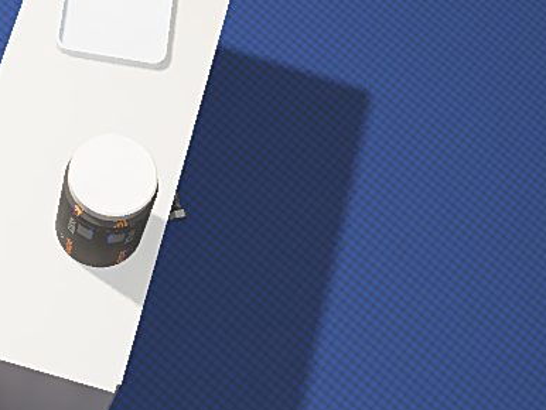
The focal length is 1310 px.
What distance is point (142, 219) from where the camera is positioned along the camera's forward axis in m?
1.062

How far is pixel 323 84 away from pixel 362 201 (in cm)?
15.8

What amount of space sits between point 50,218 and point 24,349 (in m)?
0.122

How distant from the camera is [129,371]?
56.32 inches

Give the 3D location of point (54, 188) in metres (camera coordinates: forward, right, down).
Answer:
(1.163, -0.195, -0.015)

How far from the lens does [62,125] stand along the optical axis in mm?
1187

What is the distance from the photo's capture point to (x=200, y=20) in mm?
1259

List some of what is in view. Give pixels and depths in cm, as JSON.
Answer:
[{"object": "tray", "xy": [115, 13], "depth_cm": 123.8}, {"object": "jar", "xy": [106, 200], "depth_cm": 103.4}]

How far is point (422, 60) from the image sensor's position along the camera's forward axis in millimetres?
1659

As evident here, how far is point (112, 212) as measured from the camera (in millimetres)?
1031

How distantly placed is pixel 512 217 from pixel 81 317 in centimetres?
66.6

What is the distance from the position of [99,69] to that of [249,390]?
16.92 inches

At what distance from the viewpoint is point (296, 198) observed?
1551mm

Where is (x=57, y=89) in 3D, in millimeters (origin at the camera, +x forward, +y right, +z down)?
(1199, -199, -106)

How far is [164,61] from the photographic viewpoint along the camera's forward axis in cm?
123.4
